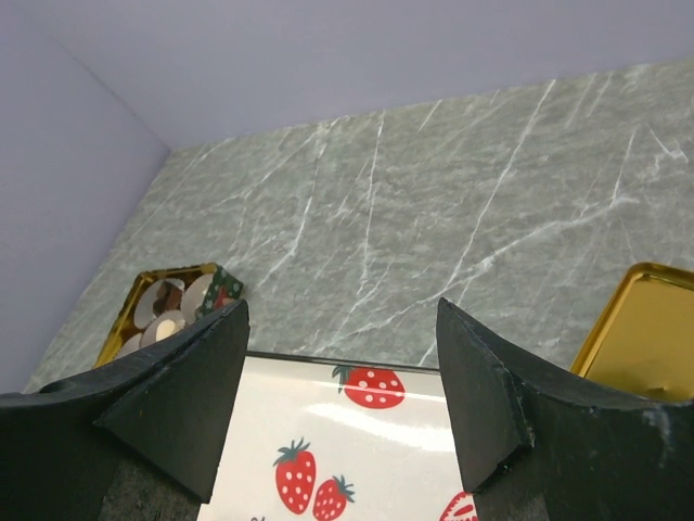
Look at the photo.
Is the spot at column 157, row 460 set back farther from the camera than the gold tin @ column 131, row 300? no
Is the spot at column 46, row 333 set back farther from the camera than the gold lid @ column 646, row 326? yes
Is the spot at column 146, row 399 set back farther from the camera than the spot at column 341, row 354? no
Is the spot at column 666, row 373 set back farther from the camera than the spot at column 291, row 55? no
